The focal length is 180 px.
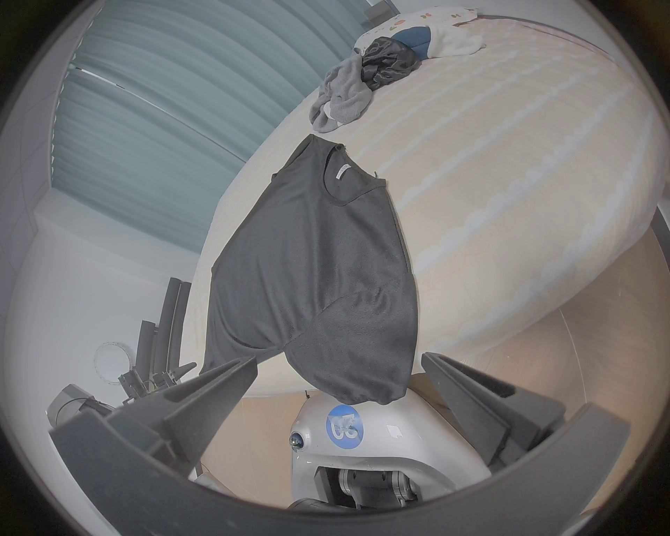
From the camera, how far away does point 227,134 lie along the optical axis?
1188mm

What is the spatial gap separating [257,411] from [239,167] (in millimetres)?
1969

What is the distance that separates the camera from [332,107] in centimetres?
33.9

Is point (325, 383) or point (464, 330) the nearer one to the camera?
point (464, 330)

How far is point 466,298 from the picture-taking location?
5.02 inches

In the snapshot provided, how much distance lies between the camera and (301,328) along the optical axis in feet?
0.739

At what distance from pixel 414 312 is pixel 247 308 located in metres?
0.313

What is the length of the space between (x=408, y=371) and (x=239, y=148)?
1.897 m

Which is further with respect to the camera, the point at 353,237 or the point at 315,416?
the point at 315,416

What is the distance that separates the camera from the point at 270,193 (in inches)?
18.37

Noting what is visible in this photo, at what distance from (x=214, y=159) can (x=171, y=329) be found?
6.205ft

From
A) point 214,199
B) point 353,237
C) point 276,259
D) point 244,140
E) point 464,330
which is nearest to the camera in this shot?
point 464,330

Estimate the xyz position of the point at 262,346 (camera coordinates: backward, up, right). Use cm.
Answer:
(-26.7, -12.6, -11.6)

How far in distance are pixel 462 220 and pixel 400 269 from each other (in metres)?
0.077

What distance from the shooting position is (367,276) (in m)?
0.192

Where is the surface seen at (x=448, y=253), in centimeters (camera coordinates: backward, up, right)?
(-14.7, 1.3, 10.3)

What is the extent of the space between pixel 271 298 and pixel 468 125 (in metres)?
0.390

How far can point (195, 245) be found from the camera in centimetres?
215.2

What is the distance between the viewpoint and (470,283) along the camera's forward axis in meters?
0.127

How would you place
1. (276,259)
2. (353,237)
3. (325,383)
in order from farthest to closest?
(276,259), (353,237), (325,383)

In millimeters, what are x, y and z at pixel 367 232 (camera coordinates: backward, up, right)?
(-212, 43, 40)

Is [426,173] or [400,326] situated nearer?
[400,326]

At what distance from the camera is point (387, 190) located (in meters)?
0.218
